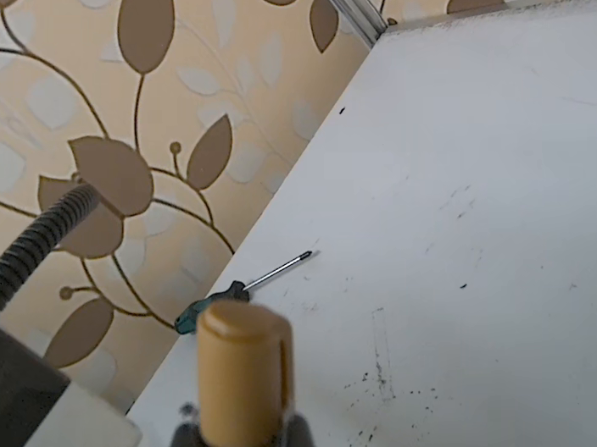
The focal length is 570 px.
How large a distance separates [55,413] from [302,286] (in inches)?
20.51

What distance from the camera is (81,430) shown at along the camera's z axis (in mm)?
127

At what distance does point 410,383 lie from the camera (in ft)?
1.593

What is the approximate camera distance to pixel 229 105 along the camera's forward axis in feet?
2.720

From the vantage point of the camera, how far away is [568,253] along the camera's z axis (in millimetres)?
459

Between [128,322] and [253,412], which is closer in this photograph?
[253,412]

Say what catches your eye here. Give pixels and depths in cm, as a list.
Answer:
- brown cap (243, 366): 8.5 cm

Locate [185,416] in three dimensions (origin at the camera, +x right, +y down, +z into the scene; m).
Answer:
(-0.127, 0.192, 0.650)

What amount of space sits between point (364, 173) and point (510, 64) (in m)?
0.194

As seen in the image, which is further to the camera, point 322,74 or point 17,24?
point 322,74

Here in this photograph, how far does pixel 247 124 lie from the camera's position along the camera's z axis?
2.787ft

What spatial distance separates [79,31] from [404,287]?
500 millimetres

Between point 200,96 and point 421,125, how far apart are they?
319 mm

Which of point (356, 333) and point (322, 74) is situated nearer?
point (356, 333)

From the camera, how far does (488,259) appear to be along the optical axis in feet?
1.649

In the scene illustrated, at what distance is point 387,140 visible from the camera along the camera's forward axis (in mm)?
695

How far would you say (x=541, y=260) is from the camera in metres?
0.470

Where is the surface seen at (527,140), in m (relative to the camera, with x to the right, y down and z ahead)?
(0.208, -0.077, 0.549)
